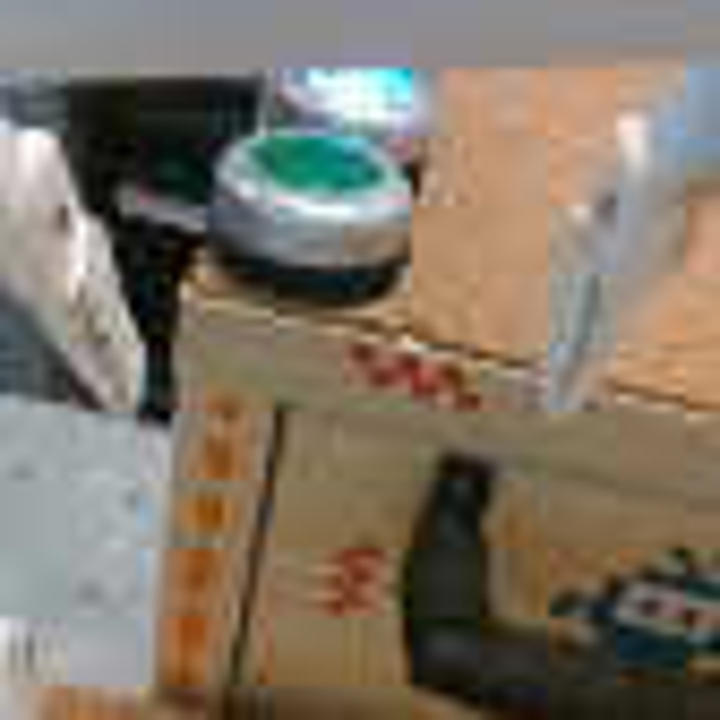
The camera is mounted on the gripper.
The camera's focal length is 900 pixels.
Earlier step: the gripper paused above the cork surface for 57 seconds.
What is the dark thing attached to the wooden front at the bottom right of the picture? It is a black handle.
closest to cam between the round green button at (312, 184) and the blue button at (347, 90)? round green button
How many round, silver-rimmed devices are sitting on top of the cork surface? Two
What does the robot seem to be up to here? Probably pressing a button
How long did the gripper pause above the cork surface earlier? 57 seconds
The box at (407, 475) is how far from the camera (m)? Just the number. 0.344
Which is closest to the camera between the point at (638, 364) and the point at (90, 132)? point at (638, 364)
